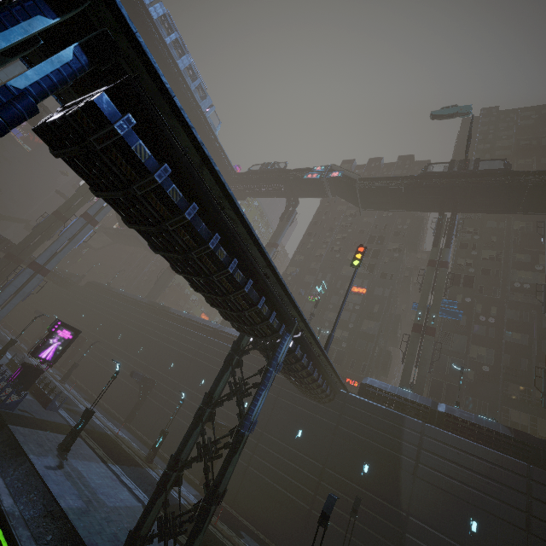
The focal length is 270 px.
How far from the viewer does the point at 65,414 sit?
904 inches

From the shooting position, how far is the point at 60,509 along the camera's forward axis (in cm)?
1196

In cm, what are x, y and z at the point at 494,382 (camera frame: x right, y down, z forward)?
(2406, 1192, 2967)

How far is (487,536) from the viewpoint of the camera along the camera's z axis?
652 inches

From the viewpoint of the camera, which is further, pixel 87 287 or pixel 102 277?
pixel 102 277

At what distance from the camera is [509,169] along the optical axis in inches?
1177

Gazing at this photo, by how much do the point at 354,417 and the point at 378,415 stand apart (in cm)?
191

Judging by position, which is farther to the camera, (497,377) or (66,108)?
(497,377)

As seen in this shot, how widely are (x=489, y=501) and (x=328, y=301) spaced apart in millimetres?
28559

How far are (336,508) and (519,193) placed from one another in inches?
1392

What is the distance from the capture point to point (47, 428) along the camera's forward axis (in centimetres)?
1862

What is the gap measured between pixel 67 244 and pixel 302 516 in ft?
135

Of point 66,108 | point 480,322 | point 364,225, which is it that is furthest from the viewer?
point 364,225

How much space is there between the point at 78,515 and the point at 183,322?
25.8 meters

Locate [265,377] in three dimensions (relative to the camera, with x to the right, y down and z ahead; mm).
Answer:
(-361, 5207, 13602)

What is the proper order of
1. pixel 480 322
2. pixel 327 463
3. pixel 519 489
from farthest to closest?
1. pixel 480 322
2. pixel 327 463
3. pixel 519 489

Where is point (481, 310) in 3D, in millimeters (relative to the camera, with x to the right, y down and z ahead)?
(26289, 4785, 34406)

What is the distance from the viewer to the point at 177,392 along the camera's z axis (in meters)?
30.8

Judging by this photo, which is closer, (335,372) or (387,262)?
(335,372)

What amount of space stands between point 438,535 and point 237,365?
55.2 ft

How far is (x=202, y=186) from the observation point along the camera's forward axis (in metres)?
8.29

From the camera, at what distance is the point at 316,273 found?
45500mm

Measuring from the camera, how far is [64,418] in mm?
21969
